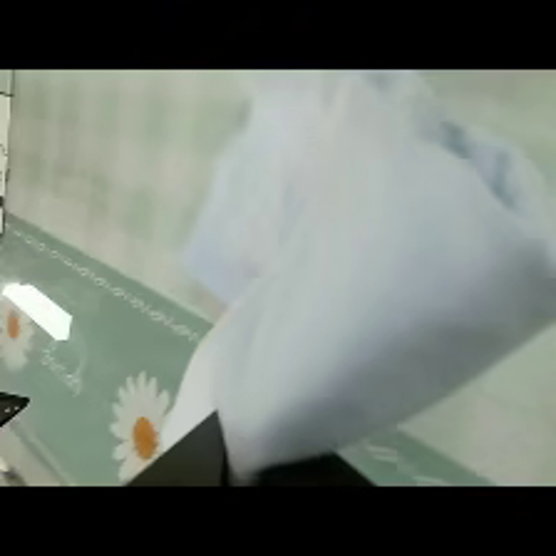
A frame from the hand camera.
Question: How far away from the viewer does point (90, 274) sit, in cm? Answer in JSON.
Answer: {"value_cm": 59.1}

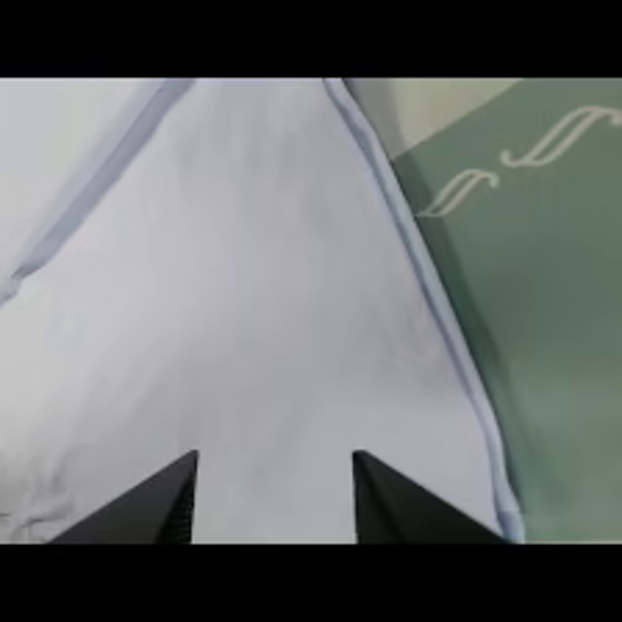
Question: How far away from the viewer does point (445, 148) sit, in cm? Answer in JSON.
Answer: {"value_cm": 19.5}

